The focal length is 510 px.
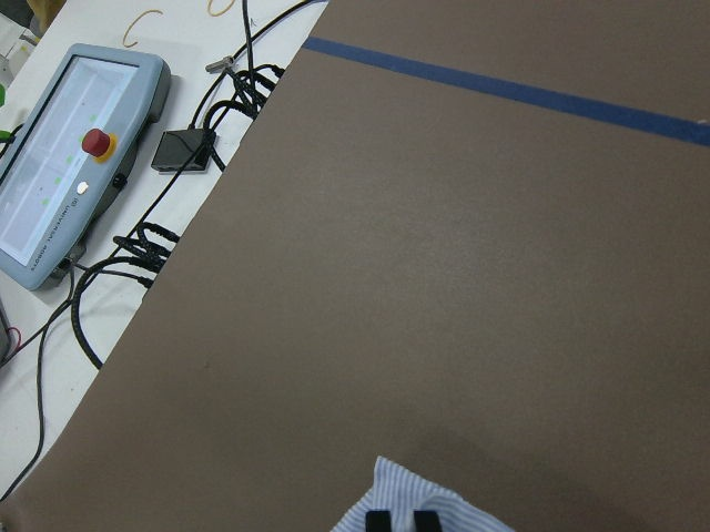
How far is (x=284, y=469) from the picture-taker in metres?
0.26

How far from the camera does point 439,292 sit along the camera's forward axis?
0.25 m

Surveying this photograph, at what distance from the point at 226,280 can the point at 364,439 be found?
5.30 inches

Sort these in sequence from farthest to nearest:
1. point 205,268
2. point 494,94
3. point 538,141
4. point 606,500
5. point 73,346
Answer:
1. point 73,346
2. point 205,268
3. point 494,94
4. point 538,141
5. point 606,500

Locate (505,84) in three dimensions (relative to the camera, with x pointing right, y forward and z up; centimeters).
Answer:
(8.0, 27.6, 9.7)

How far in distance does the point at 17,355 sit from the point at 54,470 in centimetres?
30.4

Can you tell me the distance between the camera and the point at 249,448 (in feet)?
0.88

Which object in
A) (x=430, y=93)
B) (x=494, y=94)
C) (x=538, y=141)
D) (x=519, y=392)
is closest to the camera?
(x=519, y=392)

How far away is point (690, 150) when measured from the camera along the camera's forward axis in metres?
0.22

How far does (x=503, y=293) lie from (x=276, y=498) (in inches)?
5.83

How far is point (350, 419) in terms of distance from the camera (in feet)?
0.82

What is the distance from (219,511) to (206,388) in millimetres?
66

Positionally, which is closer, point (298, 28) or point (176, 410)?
point (176, 410)

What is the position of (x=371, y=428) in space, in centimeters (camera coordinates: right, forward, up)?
(0.7, 24.2, -7.8)

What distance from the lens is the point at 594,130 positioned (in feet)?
0.80

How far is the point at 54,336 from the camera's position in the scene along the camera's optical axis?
547mm

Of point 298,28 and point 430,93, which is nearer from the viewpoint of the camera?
point 430,93

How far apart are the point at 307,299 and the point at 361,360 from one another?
0.05 meters

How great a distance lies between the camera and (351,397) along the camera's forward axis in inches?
9.95

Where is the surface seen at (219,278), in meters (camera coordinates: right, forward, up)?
(-0.086, 0.321, -0.009)

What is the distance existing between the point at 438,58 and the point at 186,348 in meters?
0.23

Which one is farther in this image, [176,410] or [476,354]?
[176,410]

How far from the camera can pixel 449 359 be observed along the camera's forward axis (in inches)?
9.33
